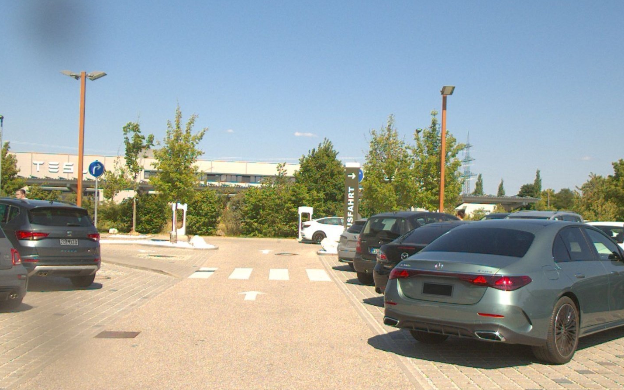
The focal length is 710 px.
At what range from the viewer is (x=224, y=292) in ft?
45.0

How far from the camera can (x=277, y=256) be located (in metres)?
23.2

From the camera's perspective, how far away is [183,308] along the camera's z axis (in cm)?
1135

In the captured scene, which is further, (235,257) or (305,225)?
(305,225)

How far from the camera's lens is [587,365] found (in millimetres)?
7336

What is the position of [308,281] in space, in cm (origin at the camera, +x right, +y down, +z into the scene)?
(-9, 188, 1613)

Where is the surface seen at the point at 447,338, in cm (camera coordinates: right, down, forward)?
(166, 168, 861)

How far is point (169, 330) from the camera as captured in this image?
359 inches

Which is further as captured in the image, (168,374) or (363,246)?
(363,246)

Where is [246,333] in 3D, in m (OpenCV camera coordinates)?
(-0.84, 1.71, 9.09)

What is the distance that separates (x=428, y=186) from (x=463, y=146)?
2061mm

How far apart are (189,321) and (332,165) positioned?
34.4 m

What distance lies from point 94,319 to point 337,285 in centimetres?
626

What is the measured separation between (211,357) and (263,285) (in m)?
7.57

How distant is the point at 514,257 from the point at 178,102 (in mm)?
21963

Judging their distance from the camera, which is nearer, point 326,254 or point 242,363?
point 242,363

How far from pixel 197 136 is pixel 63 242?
47.9 ft

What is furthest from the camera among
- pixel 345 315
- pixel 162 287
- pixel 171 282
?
pixel 171 282

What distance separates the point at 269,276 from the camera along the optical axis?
17.2 meters

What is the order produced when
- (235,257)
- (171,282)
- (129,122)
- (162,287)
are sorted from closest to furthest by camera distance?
(162,287), (171,282), (235,257), (129,122)

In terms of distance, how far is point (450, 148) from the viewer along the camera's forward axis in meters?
27.5

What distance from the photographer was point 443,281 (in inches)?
295

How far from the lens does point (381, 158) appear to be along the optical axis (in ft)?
91.4
